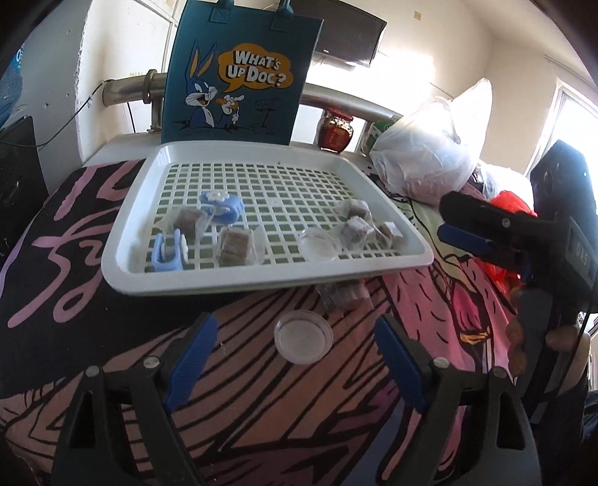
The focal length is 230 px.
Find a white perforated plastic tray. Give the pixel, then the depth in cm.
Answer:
[411, 239], 25.2 cm

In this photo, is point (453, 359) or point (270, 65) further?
point (270, 65)

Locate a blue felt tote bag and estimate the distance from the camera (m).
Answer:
(239, 75), 0.314 m

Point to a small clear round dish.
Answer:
[320,245]

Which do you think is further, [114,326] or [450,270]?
[450,270]

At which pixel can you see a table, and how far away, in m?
(262, 430), 0.106 m

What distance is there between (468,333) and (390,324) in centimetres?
19.3

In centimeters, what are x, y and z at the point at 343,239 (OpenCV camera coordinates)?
(4.8, -1.3, 23.0)

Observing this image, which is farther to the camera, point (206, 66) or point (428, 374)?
point (206, 66)

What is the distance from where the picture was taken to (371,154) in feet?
1.474

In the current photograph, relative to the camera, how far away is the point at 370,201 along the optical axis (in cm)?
31.3

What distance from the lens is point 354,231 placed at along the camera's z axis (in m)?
0.225

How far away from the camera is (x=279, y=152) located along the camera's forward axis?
33.3cm

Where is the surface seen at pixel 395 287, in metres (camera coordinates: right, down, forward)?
(0.106, 0.037, 0.226)

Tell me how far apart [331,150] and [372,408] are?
528 mm

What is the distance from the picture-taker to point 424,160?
1.250ft

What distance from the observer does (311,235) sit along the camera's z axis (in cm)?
22.9

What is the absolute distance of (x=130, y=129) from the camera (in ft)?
1.490

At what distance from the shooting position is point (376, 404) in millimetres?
132

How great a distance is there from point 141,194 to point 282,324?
7.13 inches

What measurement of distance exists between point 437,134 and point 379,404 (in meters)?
0.456
